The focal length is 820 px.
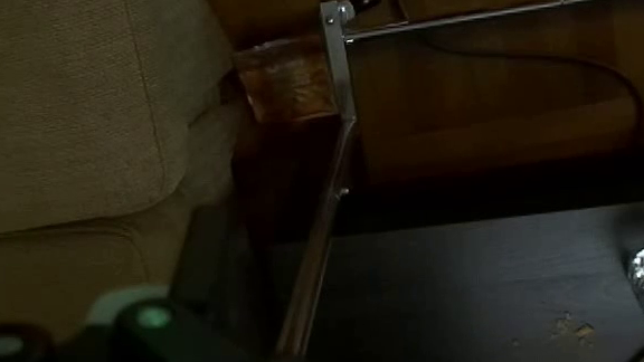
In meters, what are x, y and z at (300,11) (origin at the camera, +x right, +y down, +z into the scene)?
(-0.035, -0.273, 1.309)

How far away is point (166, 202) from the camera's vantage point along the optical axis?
38.09 inches

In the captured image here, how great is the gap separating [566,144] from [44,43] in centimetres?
88.2

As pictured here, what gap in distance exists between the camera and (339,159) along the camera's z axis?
3.460 ft

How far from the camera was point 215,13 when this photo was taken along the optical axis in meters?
1.325

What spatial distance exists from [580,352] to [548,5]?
56.2 cm

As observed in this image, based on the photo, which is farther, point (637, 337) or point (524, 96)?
point (524, 96)

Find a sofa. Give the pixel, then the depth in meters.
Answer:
(1, 28), 0.823 meters

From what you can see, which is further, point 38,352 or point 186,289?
point 186,289

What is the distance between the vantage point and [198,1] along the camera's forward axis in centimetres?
118.2

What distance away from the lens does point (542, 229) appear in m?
0.900

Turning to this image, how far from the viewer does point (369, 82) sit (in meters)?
1.353

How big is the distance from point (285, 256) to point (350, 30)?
1.527 ft

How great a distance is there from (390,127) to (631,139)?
0.391m

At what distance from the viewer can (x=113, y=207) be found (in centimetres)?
90.6

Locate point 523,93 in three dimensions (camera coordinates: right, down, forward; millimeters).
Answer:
(327, -144, 1341)

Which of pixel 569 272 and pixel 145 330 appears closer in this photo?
pixel 145 330

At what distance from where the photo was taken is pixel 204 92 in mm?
1159
